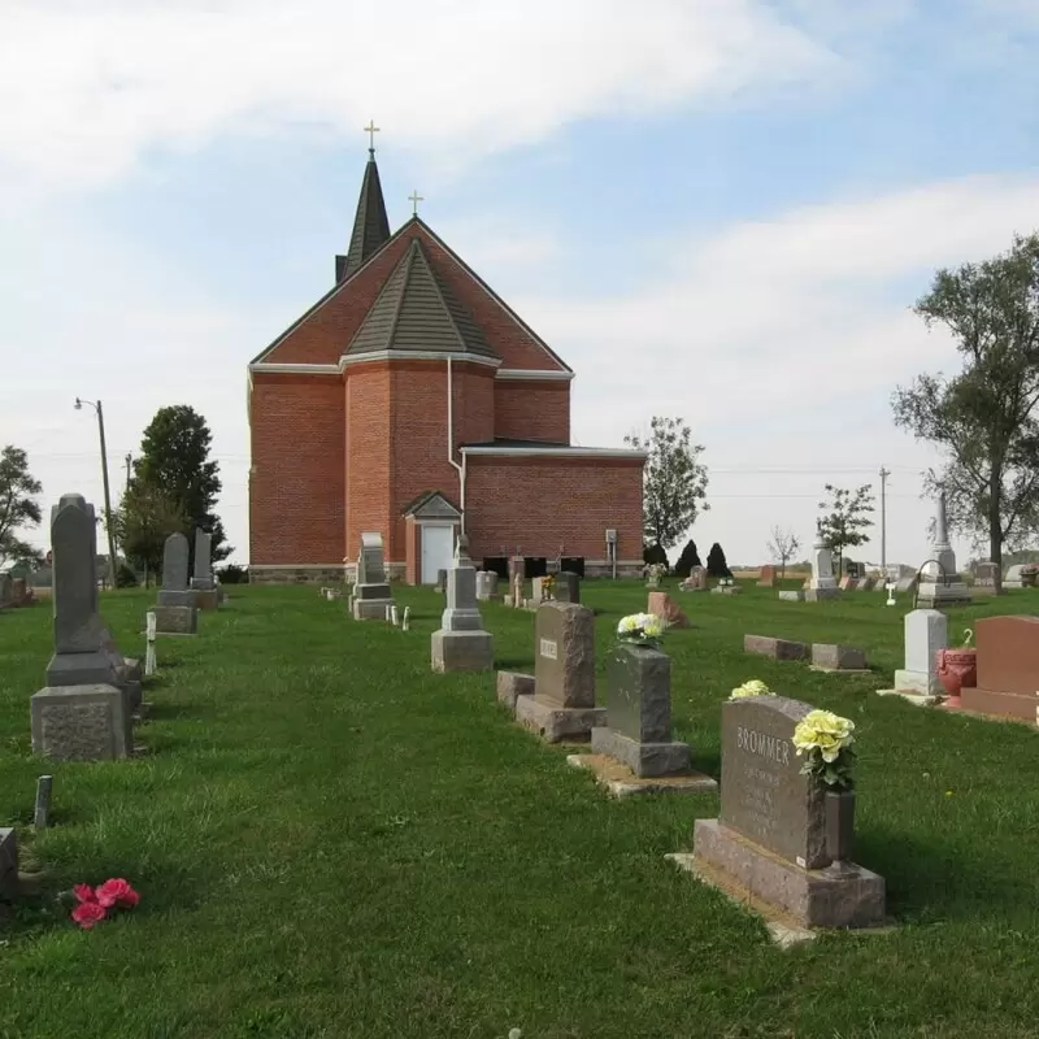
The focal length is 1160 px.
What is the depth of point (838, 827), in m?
5.152
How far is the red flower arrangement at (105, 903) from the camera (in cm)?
548.0
